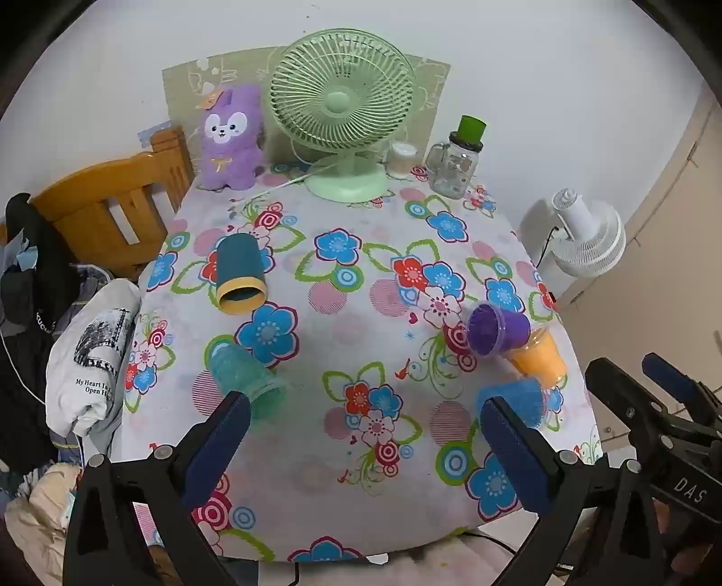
Work out how far the spot at [555, 128] is from the camera's viewpoint.
A: 20.0 inches B: 39.5 inches C: 78.1 inches
A: 20.0 inches
What is the Euclidean distance between the spot at [184, 275] and the spot at [284, 496]?
A: 13.7 inches B: 4.5 inches C: 2.5 inches D: 7.8 inches
A: 13.7 inches
What's the camera depth reading for the spot at [284, 496]?
A: 9.7 inches B: 17.2 inches
A: 9.7 inches
Taking the spot at [298, 102] as the reference, how far behind it is the spot at [438, 232] in depth?
A: 13.5 inches B: 7.3 inches
B: 7.3 inches
What's the depth to the spot at [297, 511]?
A: 9.4 inches B: 19.2 inches C: 39.5 inches
A: 9.4 inches
Tell me how far it is between the spot at [298, 102] and the spot at [297, 511].
A: 11.8 inches B: 20.3 inches
B: 20.3 inches
Compute the depth of the spot at [184, 275] in camera coordinates.
A: 26.1 inches B: 14.6 inches C: 8.1 inches
B: 14.6 inches
